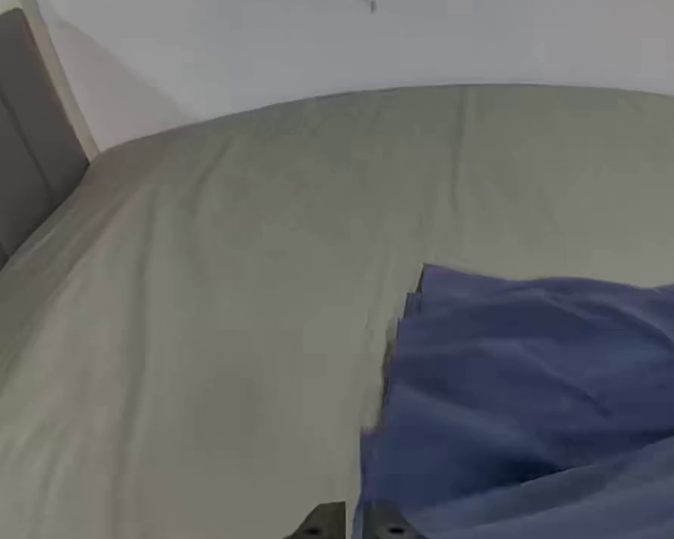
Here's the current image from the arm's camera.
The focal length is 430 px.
In this photo, of the surface at column 581, row 162 and the surface at column 240, row 122, the one closer to the camera is the surface at column 581, row 162.
The depth gap between the surface at column 324, row 168 and the farther surface at column 116, row 67 is 201 mm.
Measured from the camera, the farther of the surface at column 433, row 103 and the surface at column 118, row 252 is the surface at column 433, row 103.
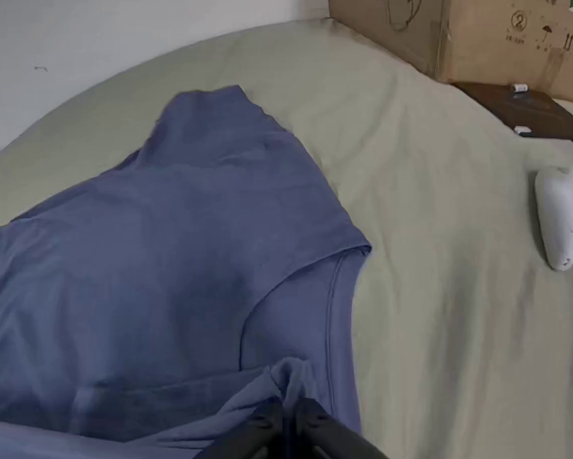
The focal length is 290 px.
In this photo, of the surface at column 167, row 256 and the surface at column 526, row 358, the one closer to the camera is the surface at column 526, row 358.
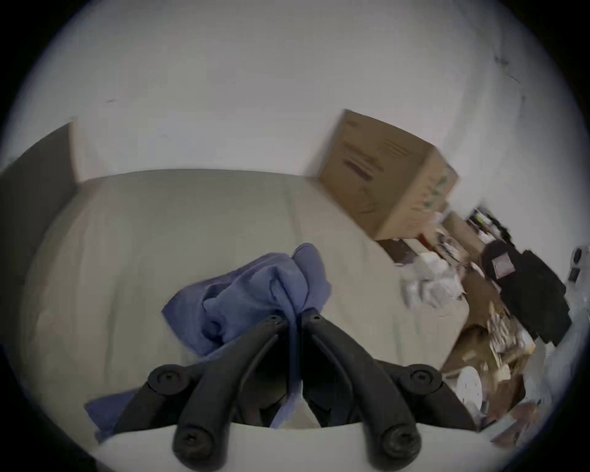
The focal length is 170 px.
In this photo, of the surface at column 360, row 170 and the surface at column 324, row 187, the one closer to the camera is the surface at column 360, row 170.
